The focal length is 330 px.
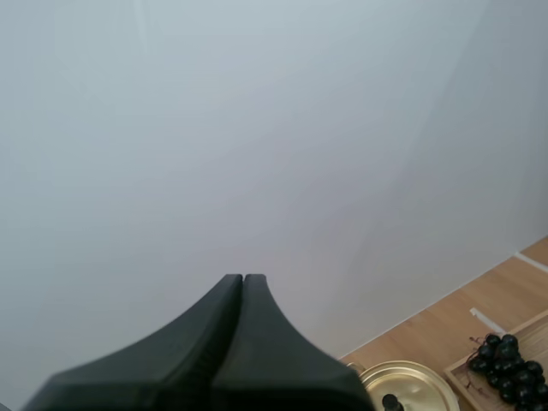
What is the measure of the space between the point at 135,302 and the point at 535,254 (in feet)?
2.389

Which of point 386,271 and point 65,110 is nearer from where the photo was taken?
point 65,110

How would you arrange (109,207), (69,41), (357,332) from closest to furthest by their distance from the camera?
(69,41), (109,207), (357,332)

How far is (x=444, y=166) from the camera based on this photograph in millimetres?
595

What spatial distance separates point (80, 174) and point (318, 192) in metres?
0.347

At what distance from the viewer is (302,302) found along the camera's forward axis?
0.619 m

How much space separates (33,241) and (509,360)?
2.295 feet

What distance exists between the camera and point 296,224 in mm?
561

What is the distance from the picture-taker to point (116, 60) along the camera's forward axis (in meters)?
0.398

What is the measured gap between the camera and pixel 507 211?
26.20 inches

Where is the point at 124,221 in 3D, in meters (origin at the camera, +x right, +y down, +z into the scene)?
(-0.222, 0.024, 0.473)

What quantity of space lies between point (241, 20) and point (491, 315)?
625mm

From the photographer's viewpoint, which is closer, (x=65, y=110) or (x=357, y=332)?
(x=65, y=110)

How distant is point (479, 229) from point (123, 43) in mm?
688

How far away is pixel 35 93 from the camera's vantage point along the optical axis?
383 millimetres

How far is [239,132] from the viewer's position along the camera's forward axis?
480mm

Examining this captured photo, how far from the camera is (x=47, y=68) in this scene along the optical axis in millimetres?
378

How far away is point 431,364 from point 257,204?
0.409 meters

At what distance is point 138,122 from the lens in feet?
1.415

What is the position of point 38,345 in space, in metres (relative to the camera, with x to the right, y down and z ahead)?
(-0.368, 0.215, 0.503)

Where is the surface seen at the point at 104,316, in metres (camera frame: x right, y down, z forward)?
(-0.275, 0.175, 0.518)

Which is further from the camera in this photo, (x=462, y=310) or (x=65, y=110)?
(x=462, y=310)

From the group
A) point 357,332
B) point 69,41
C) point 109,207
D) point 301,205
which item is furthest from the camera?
point 357,332
